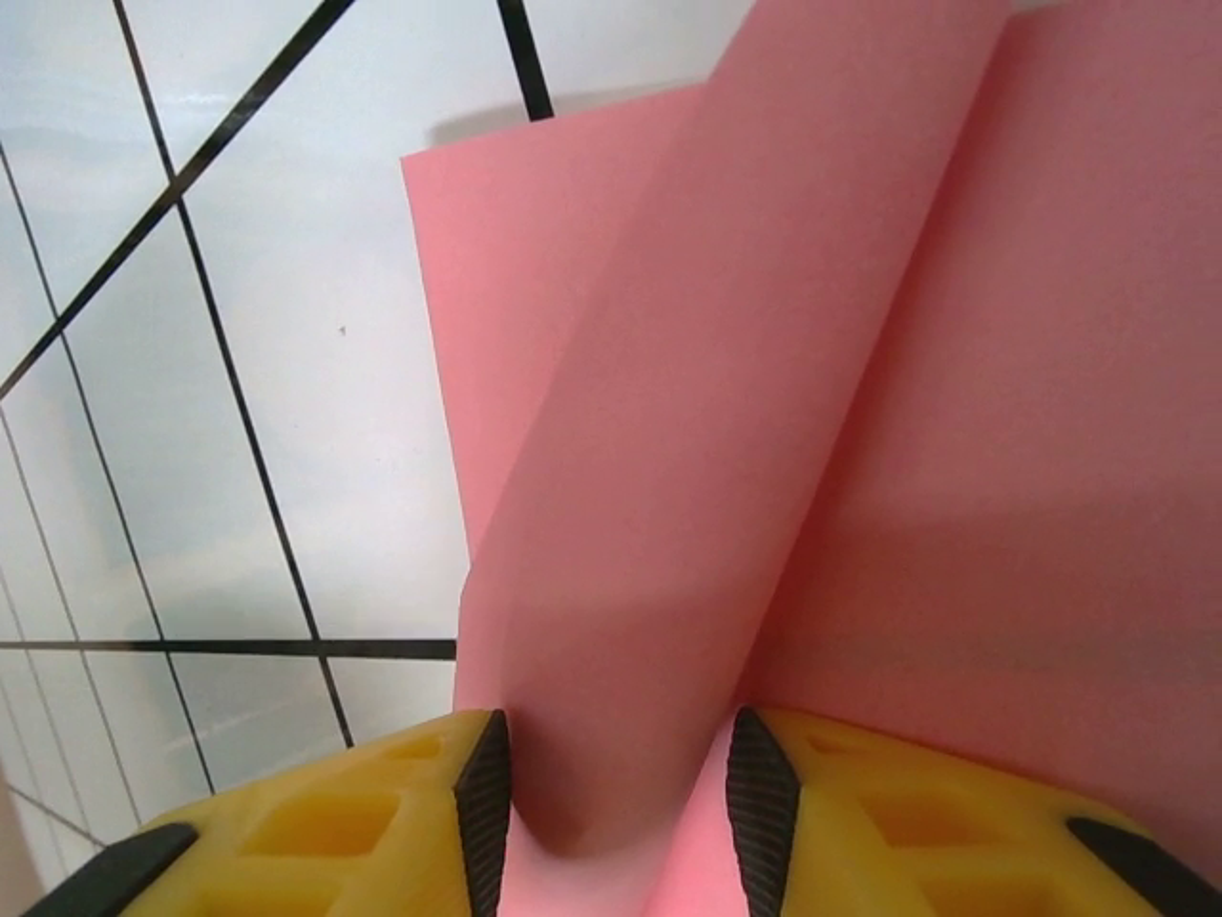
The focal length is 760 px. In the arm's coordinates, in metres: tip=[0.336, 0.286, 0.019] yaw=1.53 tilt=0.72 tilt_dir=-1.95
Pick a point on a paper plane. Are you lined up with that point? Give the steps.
Paper plane: at (764, 440)
Where the gripper would land if lowered vertically: (636, 738)
Offset right in the image ~ 0.015 m
Offset up in the image ~ 0.040 m
Image right, in the arm's axes = (cos(yaw), sin(yaw)) = (cos(1.53), sin(1.53)) = (0.041, 0.999)
Image up, in the arm's axes = (-sin(yaw), cos(yaw)) = (-0.999, 0.041)
Move = offset right * image right + offset up * image up = 0.015 * (0.041, 0.999) + 0.040 * (-0.999, 0.041) = (-0.039, 0.017) m
New position = tip + move = (0.336, 0.286) + (-0.039, 0.017) = (0.297, 0.303) m
Distance to move = sqrt((-0.039)**2 + 0.017**2) = 0.043 m
Lined up (within 0.02 m)? 0.043 >= 0.02, so no
